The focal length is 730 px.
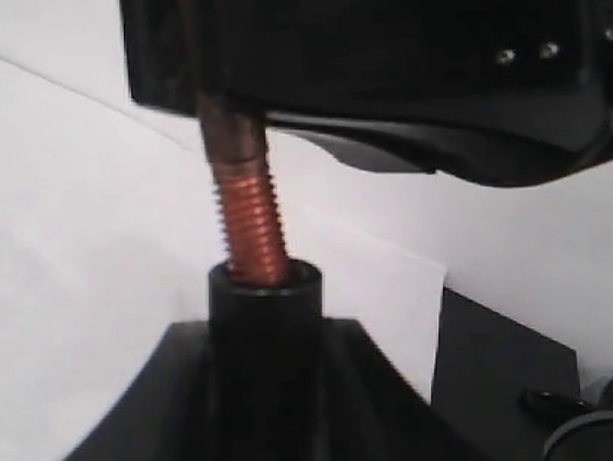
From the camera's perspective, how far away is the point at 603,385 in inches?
28.44

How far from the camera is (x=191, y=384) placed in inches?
3.77

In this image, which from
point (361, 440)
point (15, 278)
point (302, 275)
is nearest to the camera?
point (361, 440)

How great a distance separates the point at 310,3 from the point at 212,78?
0.019 meters

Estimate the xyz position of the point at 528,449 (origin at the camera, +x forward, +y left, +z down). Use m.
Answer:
(0.581, -0.164, 0.163)

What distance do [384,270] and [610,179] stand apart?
0.203m

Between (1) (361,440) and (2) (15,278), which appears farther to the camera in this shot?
(2) (15,278)

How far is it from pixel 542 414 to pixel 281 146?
31.5cm

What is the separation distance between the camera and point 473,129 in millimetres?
121

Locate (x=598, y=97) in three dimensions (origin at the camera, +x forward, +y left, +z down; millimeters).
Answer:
(125, -48, -22)

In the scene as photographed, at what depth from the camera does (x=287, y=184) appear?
710mm

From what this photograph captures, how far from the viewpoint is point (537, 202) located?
2.140 feet

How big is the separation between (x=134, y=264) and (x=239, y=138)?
472mm

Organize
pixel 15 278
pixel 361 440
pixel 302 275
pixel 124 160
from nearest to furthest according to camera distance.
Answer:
1. pixel 361 440
2. pixel 302 275
3. pixel 15 278
4. pixel 124 160

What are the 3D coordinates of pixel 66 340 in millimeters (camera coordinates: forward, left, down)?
(478, 159, 73)

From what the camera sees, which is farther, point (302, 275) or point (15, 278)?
point (15, 278)

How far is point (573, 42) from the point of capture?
0.120 m

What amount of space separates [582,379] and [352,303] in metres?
0.248

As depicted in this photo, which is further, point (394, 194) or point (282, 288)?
point (394, 194)

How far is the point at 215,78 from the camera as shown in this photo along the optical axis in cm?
10.2

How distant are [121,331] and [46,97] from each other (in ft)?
0.989

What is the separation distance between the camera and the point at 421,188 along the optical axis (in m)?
0.676

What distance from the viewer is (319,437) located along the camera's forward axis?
0.113 meters
